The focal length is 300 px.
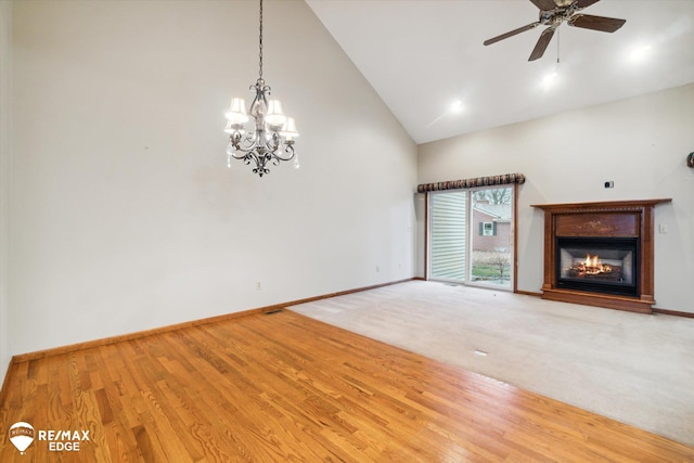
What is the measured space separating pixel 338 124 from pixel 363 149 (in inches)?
31.6

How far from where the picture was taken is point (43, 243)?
3.04 meters

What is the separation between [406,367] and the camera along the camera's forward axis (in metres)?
2.81

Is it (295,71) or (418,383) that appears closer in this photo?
(418,383)

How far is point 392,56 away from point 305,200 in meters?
3.12

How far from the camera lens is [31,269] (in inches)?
117

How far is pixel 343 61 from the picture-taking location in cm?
588

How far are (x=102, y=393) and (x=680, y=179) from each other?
295 inches

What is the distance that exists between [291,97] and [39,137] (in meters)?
3.19

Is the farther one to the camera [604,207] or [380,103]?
[380,103]

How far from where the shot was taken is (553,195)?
5.62 m

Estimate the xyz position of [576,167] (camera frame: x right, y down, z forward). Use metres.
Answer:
(4.07, -1.14, 5.36)

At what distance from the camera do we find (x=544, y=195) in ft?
18.8

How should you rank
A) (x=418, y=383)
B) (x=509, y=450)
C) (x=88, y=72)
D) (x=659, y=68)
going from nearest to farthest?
1. (x=509, y=450)
2. (x=418, y=383)
3. (x=88, y=72)
4. (x=659, y=68)

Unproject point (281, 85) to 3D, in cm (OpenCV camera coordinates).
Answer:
(-106, -236, 487)

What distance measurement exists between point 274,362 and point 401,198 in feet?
16.9

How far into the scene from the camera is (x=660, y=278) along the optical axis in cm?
462

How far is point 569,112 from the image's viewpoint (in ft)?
17.8

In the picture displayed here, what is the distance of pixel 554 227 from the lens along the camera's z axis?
5.57 metres

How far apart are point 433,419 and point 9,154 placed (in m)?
4.28

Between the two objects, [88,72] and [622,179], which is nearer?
[88,72]

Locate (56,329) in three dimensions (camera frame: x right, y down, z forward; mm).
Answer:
(-2992, 1007, 3115)

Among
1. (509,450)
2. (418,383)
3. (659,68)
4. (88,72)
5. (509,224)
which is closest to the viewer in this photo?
(509,450)
